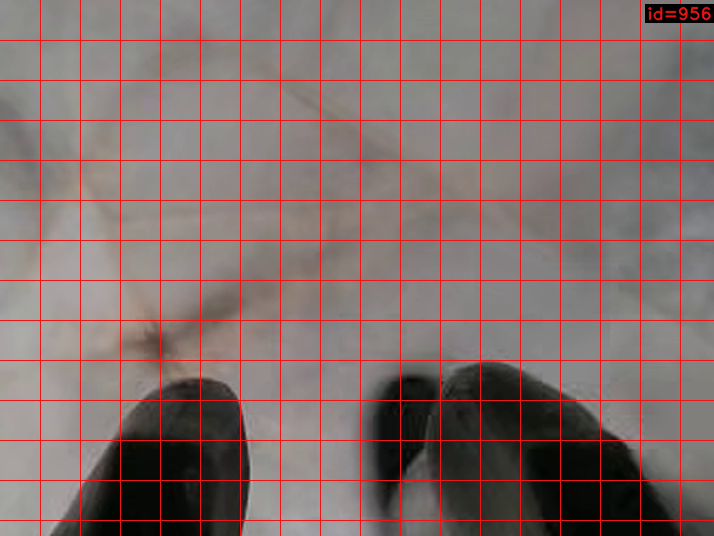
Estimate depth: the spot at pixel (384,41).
Around 0.667 m
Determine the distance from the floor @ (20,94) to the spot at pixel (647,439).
Around 0.547 m
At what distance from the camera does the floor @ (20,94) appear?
Around 0.672 m
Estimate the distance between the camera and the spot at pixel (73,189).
Around 0.666 m
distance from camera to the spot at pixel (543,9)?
Around 0.665 m
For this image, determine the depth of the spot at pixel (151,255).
Around 0.661 m
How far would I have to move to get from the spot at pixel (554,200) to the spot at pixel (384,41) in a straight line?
Around 0.173 m
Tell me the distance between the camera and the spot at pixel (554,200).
Around 0.656 m
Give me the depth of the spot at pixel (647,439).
Around 0.643 m
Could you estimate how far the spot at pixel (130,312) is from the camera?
Around 0.659 m
